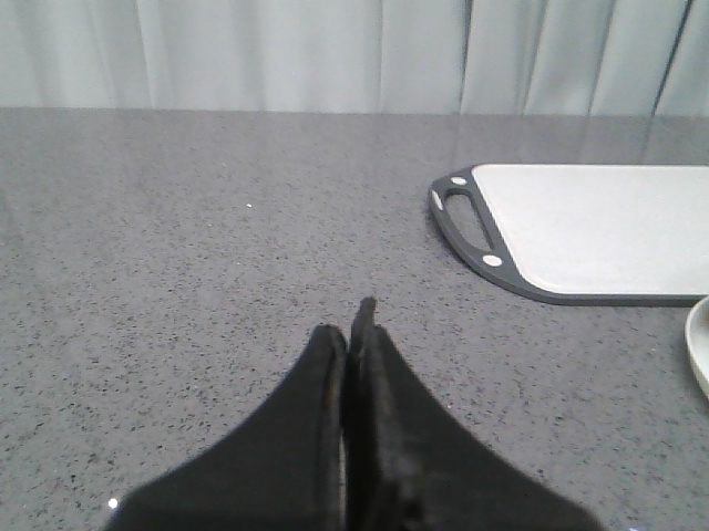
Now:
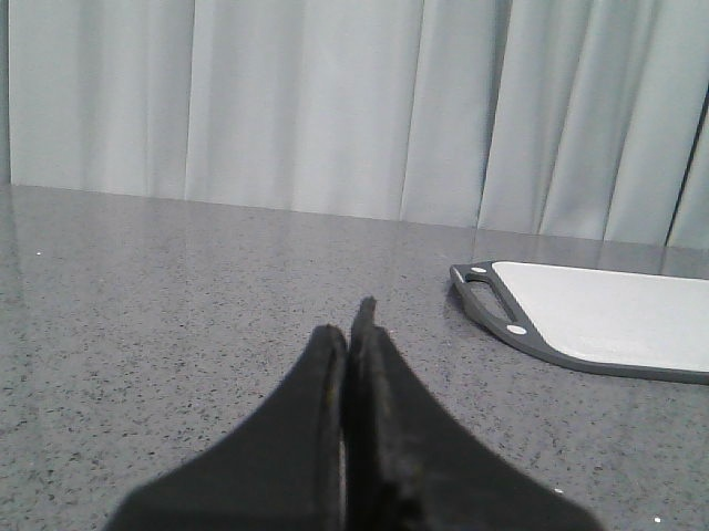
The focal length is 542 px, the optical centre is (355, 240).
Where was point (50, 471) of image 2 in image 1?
[73, 477]
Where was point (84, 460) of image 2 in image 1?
[101, 461]
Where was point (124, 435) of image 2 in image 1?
[133, 429]
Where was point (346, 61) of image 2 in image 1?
out of view
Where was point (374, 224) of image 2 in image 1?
[354, 122]
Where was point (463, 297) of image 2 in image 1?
[440, 226]
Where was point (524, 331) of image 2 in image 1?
[499, 261]
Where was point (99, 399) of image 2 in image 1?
[104, 391]
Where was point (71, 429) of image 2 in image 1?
[84, 428]
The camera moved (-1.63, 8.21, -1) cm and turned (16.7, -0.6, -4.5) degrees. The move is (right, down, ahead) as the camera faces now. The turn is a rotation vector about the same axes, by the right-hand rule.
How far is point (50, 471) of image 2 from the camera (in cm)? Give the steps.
In image 1: (73, 477)
Lens distortion: small
Corrected for the turn = (73, 477) rotated by (-16.7, 0.6, 4.5) degrees = (-1, 668)
Disparity in y = 668 - 471 = 197 px
Pixels from centre = 668 - 240 = 428 px
Depth = (focal length × move down - pixels from centre × move ahead) / disparity = (542 × 8.21 - 428 × (-1)) / 197 = (4449.82 - (-428)) / 197 = 4877.82 / 197 = 24.8 cm
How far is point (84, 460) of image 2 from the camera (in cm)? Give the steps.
In image 1: (101, 461)
Lens distortion: small
Corrected for the turn = (101, 461) rotated by (-16.7, 0.6, 4.5) degrees = (36, 648)
Disparity in y = 648 - 460 = 188 px
Pixels from centre = 648 - 240 = 408 px
Depth = (focal length × move down - pixels from centre × move ahead) / disparity = (542 × 8.21 - 408 × (-1)) / 188 = (4449.82 - (-408)) / 188 = 4857.82 / 188 = 25.8 cm
